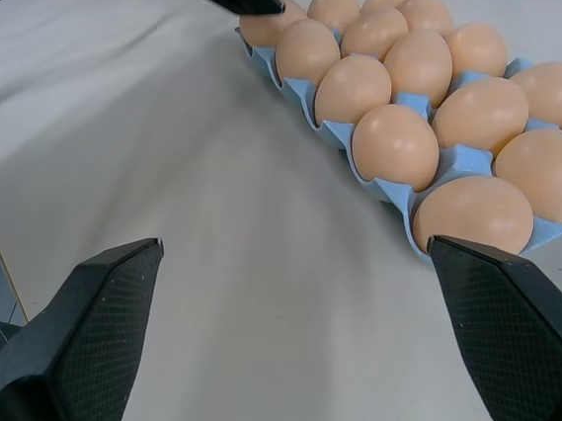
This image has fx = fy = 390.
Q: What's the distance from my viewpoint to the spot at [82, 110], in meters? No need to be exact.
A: About 0.29 meters.
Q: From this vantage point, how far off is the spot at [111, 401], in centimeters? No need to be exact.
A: About 7 centimeters.
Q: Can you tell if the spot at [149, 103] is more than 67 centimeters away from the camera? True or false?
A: False.
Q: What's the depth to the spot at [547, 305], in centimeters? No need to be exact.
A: About 6 centimeters.
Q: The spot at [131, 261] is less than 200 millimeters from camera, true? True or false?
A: True.
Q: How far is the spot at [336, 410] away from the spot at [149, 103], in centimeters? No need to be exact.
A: About 24 centimeters.
